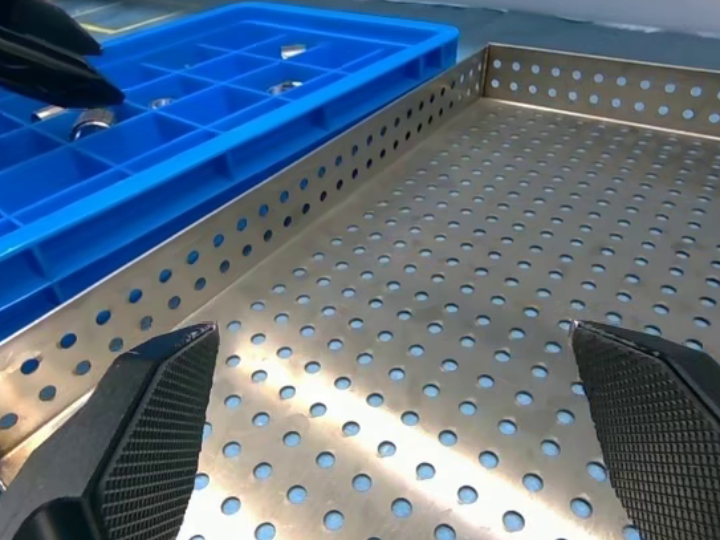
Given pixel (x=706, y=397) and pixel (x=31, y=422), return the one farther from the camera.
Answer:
Farther: pixel (x=31, y=422)
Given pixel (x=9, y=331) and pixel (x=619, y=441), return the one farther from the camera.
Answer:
Farther: pixel (x=9, y=331)
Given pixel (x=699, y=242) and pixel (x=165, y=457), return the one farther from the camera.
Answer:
Farther: pixel (x=699, y=242)
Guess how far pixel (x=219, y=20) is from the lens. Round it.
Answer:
Roughly 20 in.
